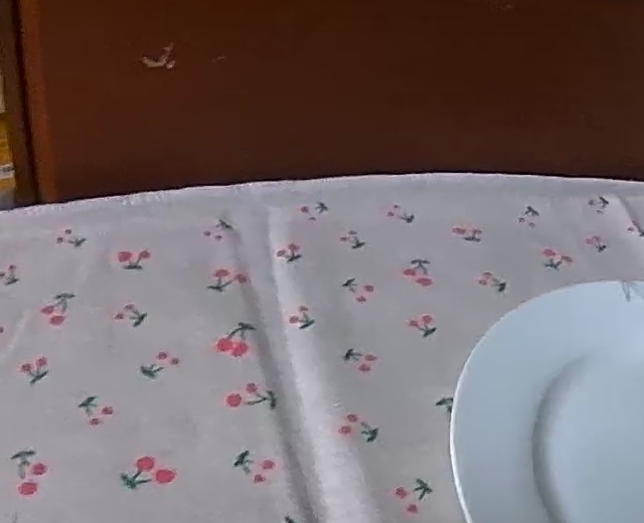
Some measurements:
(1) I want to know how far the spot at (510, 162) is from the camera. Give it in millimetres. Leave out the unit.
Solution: 381
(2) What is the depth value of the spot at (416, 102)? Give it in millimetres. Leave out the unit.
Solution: 349
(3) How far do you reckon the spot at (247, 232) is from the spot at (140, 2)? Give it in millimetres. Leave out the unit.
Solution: 113
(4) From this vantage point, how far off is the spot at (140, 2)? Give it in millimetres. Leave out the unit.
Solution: 295
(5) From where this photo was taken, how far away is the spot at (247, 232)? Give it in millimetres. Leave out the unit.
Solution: 331
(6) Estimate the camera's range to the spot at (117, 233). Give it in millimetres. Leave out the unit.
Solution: 324
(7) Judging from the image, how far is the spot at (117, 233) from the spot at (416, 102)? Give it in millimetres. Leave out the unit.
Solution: 150
